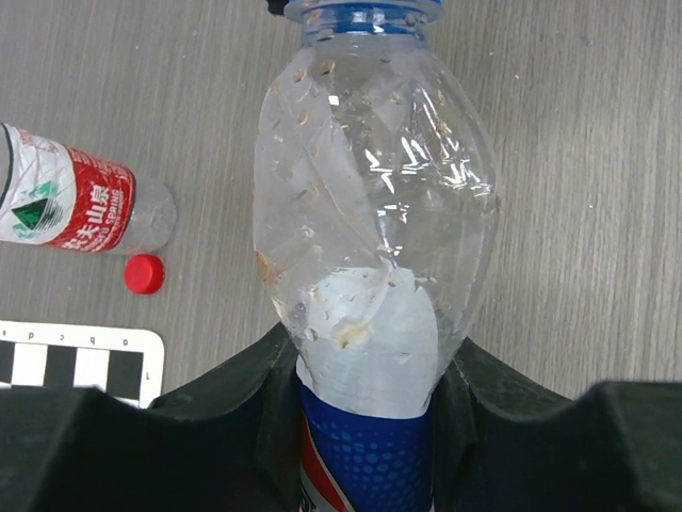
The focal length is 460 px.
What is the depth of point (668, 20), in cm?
25.8
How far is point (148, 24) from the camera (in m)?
0.401
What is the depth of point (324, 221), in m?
0.082
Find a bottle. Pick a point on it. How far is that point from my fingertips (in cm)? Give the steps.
Where the fingertips would meet: at (365, 314), depth ≈ 14.9 cm
Bottle: at (18, 189), depth ≈ 24.9 cm
Ahead = object depth - fingertip depth = 24.9 - 14.9 = 10.0 cm
Right of the fingertips ≈ -19.2 cm
Down from the fingertips ≈ -5.5 cm
Distance = sqrt(ahead^2 + right^2 + down^2) = sqrt(10.0^2 + (-19.2)^2 + (-5.5)^2) = 22.3 cm
